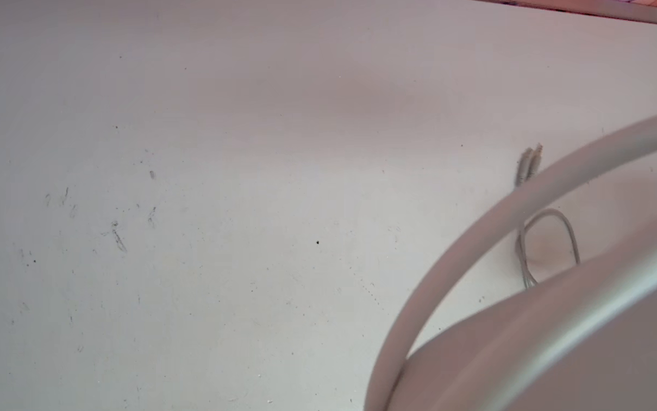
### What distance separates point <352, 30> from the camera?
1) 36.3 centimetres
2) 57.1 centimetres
1)

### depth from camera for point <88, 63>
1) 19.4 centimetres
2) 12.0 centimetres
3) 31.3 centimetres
3)

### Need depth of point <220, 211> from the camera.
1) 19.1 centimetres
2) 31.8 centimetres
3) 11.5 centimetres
2)

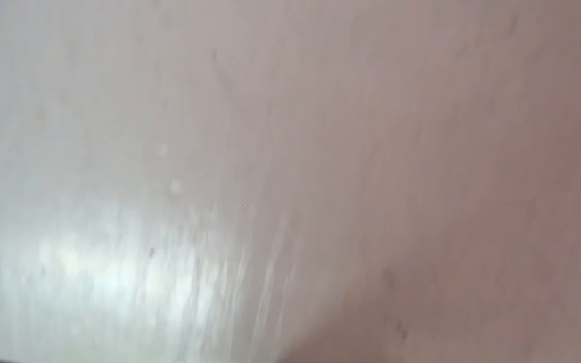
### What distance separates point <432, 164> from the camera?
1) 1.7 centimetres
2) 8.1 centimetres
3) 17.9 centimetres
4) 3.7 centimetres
2)

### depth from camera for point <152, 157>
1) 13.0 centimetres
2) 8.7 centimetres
2)

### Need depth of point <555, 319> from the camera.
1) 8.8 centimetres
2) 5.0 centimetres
1)

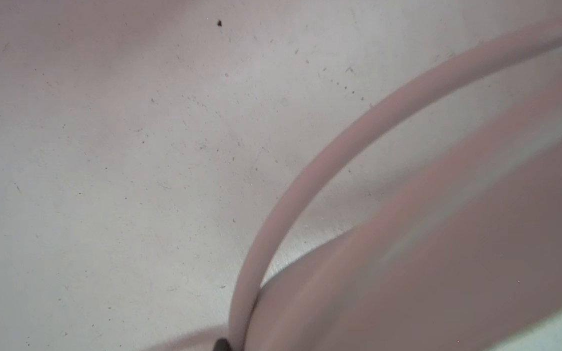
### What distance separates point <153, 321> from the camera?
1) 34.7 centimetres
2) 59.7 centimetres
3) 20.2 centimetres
3)

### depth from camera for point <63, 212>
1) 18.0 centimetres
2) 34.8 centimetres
1)

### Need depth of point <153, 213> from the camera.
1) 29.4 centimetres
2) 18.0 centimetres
2)

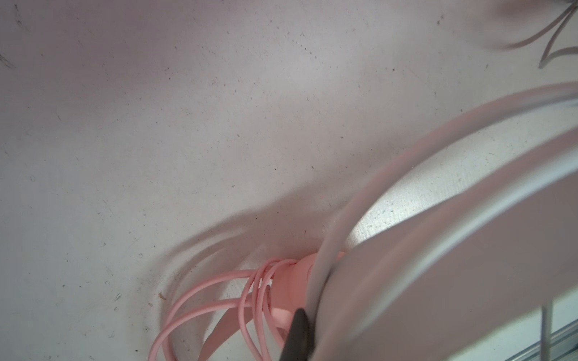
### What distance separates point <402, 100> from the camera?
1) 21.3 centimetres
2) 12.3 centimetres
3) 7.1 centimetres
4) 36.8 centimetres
1)

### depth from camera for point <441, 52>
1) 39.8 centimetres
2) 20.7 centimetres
2)

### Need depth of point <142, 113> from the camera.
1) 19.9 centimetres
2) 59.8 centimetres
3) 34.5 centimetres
1)

